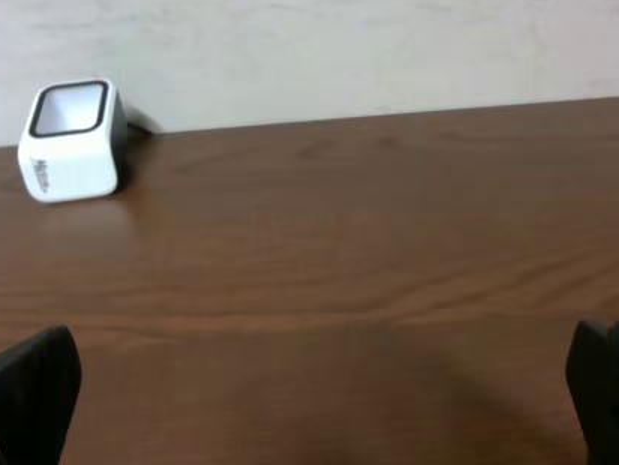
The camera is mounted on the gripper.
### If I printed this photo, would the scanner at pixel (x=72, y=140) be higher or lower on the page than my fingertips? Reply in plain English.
The scanner at pixel (x=72, y=140) is higher in the photo.

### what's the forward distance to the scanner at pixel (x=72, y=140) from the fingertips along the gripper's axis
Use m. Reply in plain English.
The forward distance from the fingertips along the gripper's pointing direction to the scanner at pixel (x=72, y=140) is 0.360 metres.

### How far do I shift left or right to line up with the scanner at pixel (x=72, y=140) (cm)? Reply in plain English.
To line the gripper up with the scanner at pixel (x=72, y=140), it needs to move 23.0 centimetres left.

